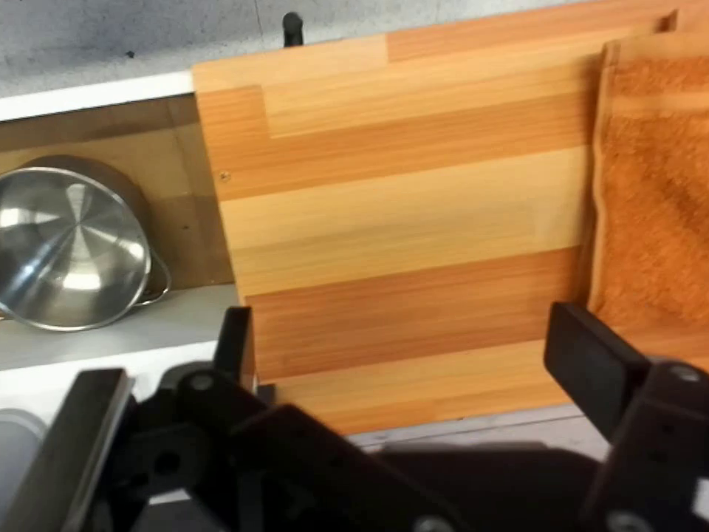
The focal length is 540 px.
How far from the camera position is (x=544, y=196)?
326 mm

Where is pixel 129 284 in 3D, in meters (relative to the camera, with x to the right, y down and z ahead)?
(-0.160, 0.013, 0.375)

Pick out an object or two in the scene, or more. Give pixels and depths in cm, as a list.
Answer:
- pot (56, 247): 38.2 cm
- table (402, 222): 32.2 cm

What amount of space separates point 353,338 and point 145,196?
183mm

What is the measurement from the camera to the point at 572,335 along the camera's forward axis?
14.8cm

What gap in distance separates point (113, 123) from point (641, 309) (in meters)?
0.36

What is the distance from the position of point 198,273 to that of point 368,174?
17.3 cm

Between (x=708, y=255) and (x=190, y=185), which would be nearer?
(x=708, y=255)

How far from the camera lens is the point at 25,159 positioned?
368 mm

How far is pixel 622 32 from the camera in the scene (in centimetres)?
30.7

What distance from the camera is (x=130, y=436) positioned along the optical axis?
10.0 centimetres

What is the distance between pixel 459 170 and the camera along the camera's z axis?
31.6 cm

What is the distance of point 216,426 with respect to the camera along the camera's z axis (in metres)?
0.10

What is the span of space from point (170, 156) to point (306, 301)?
0.15 metres

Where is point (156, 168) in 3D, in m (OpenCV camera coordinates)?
(-0.142, -0.070, 0.380)

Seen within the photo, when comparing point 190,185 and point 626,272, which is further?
point 190,185

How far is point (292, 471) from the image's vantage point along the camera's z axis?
82mm
